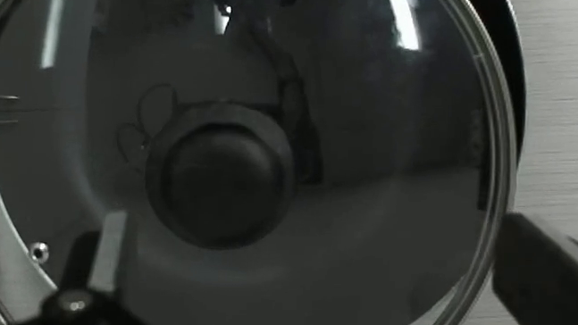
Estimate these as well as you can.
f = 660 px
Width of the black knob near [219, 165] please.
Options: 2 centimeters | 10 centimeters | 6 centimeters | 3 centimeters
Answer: 6 centimeters
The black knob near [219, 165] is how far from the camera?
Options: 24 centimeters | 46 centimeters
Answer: 24 centimeters
